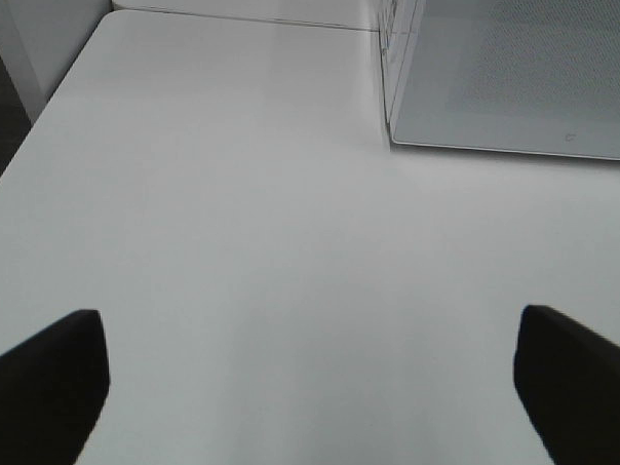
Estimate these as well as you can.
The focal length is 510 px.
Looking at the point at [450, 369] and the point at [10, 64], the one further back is the point at [10, 64].
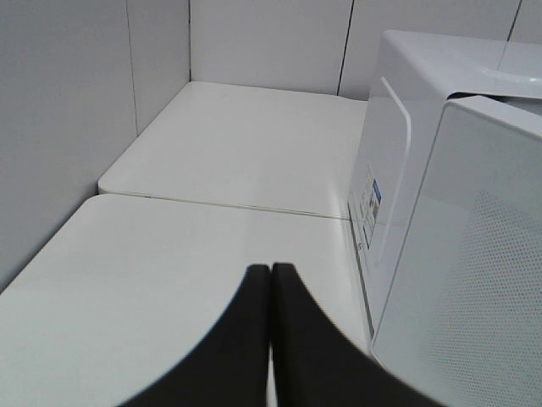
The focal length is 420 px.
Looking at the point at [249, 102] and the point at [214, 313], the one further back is the point at [249, 102].
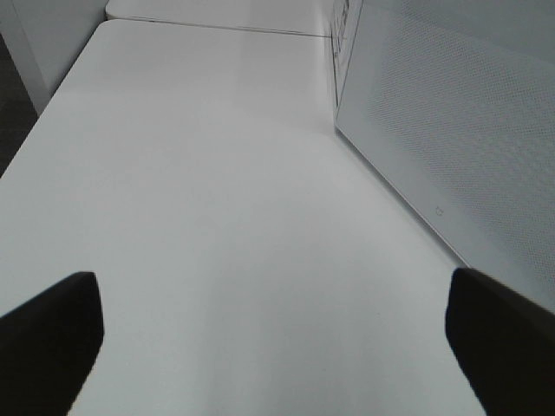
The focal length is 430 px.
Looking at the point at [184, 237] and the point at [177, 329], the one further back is the point at [184, 237].
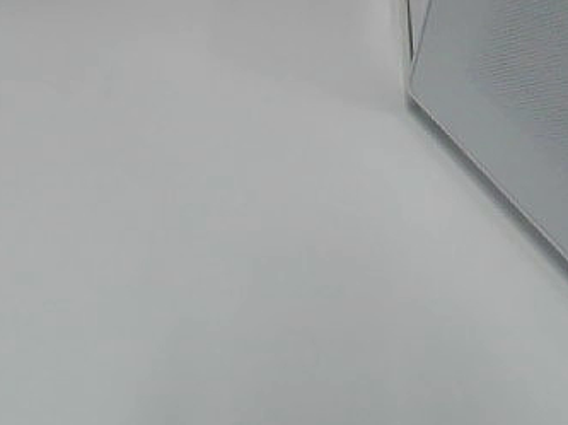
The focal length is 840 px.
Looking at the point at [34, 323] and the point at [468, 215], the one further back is the point at [468, 215].
